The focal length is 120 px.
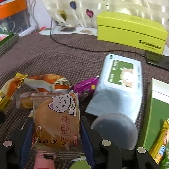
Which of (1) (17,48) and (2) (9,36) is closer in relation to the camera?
(1) (17,48)

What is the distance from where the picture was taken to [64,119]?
0.11 meters

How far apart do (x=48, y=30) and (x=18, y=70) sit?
341 millimetres

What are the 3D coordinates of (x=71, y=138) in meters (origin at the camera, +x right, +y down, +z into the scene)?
(-0.011, 0.050, 0.106)

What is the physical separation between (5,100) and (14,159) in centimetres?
11.4

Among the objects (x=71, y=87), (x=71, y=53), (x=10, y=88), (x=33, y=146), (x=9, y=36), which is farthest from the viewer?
(x=9, y=36)

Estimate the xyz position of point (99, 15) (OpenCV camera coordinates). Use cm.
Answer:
(7.0, -25.6, 40.7)

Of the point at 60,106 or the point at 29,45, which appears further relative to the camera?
the point at 29,45

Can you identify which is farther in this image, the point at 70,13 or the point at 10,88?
the point at 70,13

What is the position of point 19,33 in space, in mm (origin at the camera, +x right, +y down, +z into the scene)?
(-368, -312, 606)

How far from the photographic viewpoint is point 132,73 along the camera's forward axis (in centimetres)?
23.3

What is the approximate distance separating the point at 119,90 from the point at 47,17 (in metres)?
0.64

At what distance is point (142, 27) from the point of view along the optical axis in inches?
14.32

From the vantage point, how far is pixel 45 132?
0.10 m

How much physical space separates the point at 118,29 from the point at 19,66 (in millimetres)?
361

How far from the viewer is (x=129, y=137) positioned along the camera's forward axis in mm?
149

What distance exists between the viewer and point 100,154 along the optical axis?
0.238 ft

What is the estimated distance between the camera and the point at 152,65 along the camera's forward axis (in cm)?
35.5

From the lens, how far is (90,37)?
1.490ft

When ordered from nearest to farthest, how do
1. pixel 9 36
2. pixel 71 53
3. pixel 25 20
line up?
pixel 71 53 < pixel 9 36 < pixel 25 20

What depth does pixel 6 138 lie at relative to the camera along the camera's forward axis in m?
0.19

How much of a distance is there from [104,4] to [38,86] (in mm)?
488

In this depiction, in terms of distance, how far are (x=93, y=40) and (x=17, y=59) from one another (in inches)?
11.23
